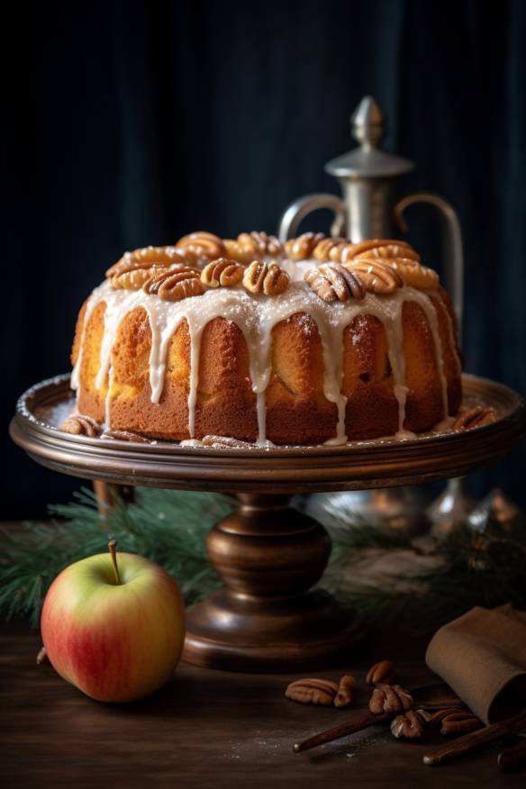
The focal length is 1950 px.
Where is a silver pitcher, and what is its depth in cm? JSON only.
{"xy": [379, 222], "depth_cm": 142.0}
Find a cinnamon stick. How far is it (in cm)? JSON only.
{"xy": [342, 730], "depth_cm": 99.9}
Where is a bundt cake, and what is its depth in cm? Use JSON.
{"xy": [267, 343], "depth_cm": 107.9}
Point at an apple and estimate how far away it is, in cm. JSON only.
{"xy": [114, 625], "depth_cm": 102.0}
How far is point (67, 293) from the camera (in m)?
1.677
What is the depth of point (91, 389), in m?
1.138
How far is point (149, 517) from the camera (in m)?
1.265
